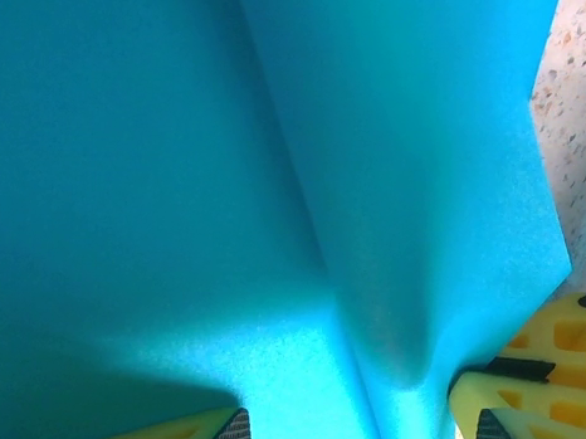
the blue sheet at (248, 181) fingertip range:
2.1 in.
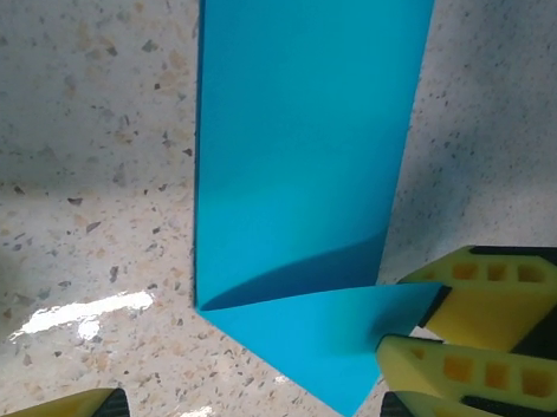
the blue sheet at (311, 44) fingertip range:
4.0 in.
